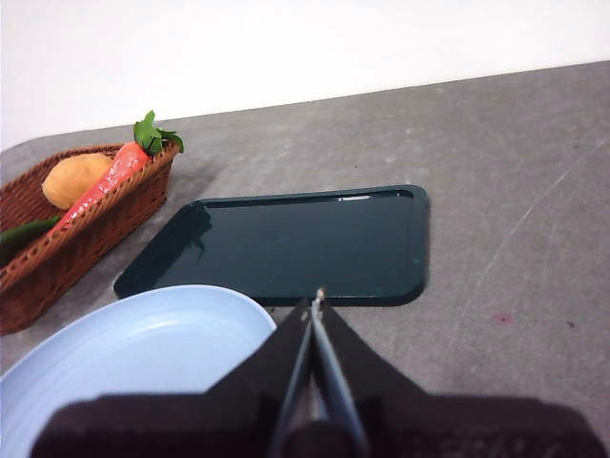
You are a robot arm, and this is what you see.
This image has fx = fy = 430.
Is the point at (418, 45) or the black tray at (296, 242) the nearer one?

Going with the black tray at (296, 242).

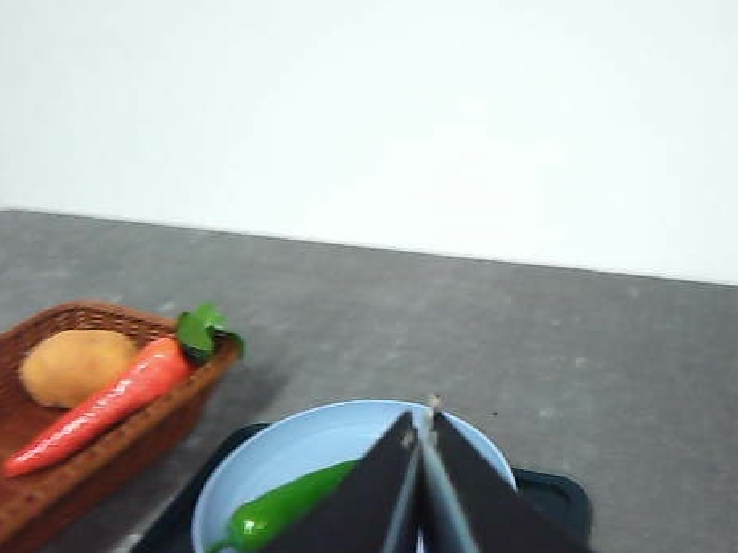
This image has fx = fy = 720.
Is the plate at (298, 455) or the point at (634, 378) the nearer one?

Going with the plate at (298, 455).

